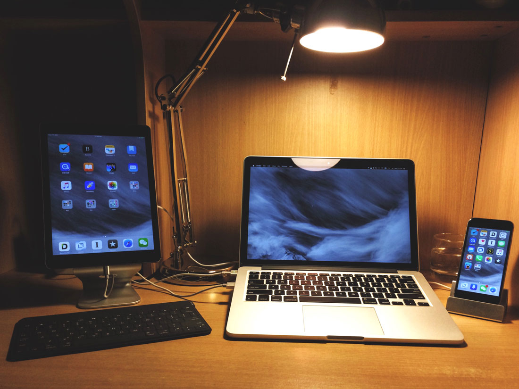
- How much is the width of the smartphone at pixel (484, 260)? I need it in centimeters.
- 6.3cm
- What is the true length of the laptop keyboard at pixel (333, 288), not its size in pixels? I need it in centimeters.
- 24.7cm
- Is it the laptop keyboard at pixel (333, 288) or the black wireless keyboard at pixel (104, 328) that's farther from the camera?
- the laptop keyboard
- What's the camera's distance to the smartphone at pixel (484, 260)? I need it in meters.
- 0.641m
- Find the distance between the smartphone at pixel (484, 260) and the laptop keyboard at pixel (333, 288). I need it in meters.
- 0.208m
